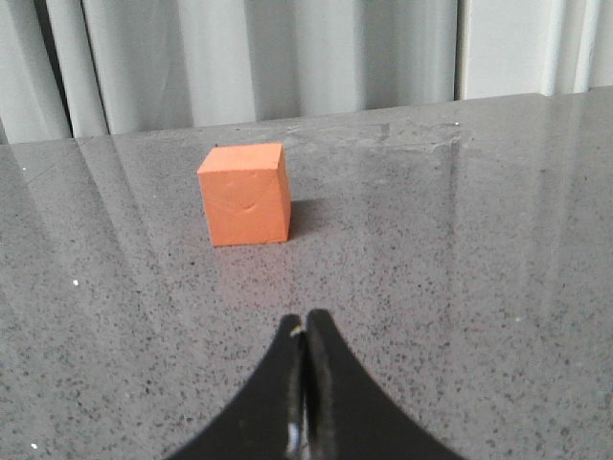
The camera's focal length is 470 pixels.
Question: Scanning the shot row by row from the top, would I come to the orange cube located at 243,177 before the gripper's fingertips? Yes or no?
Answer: yes

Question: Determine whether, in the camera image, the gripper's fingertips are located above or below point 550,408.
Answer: above

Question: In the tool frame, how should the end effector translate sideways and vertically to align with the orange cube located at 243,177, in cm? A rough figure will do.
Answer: left 5 and down 2

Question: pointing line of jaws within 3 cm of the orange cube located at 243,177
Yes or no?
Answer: no

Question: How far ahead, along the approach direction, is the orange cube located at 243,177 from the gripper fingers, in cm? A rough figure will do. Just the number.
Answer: 24

